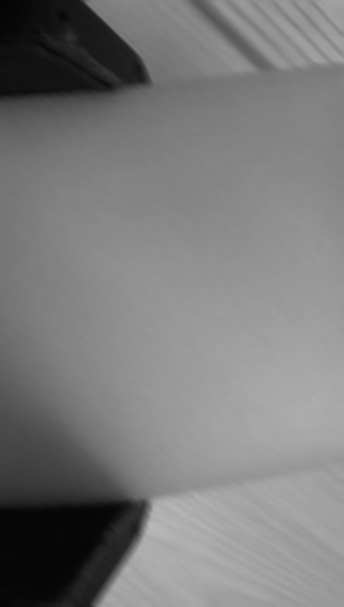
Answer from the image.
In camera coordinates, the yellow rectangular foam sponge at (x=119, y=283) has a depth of 7.4 centimeters.
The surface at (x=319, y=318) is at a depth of 7.6 centimeters.
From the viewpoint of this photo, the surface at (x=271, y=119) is 7.3 centimeters away.
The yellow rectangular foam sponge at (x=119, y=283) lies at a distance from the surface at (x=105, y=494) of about 3.5 centimeters.
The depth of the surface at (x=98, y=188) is 7.3 centimeters.
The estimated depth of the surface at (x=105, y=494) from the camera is 8.5 centimeters.
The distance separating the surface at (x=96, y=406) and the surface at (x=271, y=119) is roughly 4.9 centimeters.
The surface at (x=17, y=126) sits 7.4 centimeters from the camera.
